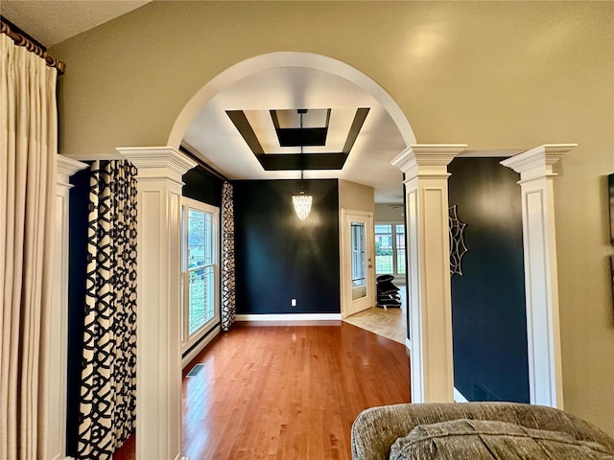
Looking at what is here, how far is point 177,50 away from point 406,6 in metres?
1.31

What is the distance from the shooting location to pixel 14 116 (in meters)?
1.32

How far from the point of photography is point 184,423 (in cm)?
241

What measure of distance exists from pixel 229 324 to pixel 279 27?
4.66 metres

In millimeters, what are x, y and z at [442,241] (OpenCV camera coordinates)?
(731, 65, 1541)

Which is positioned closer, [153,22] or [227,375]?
[153,22]

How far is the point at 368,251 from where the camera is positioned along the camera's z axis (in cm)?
650

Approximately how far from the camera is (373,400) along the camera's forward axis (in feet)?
8.96

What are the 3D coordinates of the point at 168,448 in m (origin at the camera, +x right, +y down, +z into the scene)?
(-0.74, 1.17, 1.54)

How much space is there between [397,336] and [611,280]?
11.1ft

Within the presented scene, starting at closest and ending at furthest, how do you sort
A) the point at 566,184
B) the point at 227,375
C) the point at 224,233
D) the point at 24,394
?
the point at 24,394
the point at 566,184
the point at 227,375
the point at 224,233

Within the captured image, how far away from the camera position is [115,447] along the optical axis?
7.05 ft

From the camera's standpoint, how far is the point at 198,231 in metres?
4.43

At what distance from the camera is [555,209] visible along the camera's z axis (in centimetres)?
154

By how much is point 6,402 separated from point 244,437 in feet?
5.07

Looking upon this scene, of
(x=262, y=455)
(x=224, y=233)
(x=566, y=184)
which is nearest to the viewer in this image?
(x=566, y=184)

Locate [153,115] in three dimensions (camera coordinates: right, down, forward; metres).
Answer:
(-0.86, -0.65, 1.61)

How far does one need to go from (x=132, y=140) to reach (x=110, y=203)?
644 mm

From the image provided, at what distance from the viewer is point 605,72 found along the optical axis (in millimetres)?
1580

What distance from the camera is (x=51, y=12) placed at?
146cm

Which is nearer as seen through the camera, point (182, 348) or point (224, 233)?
point (182, 348)

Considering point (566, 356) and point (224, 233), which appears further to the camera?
point (224, 233)

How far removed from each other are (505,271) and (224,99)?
2.55 meters
